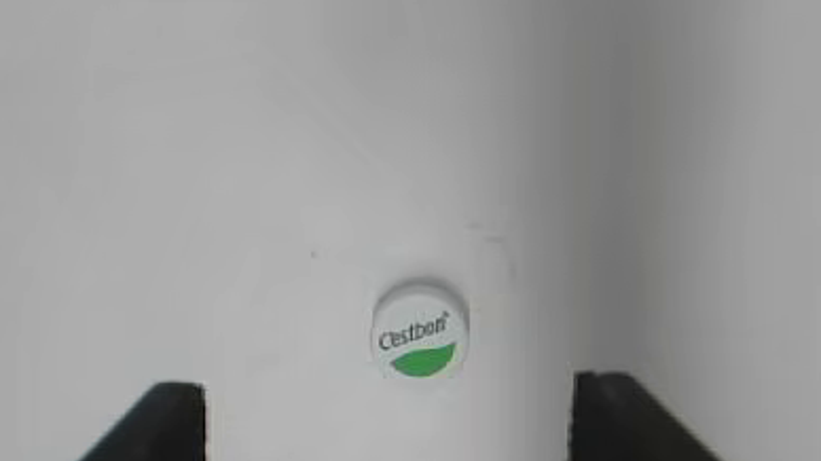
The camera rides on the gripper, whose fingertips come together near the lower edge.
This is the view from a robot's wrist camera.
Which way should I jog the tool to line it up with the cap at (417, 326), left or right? Right.
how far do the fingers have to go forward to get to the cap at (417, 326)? About 184 millimetres.
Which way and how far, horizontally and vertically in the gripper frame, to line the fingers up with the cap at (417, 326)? Right by 12 millimetres, down by 86 millimetres.
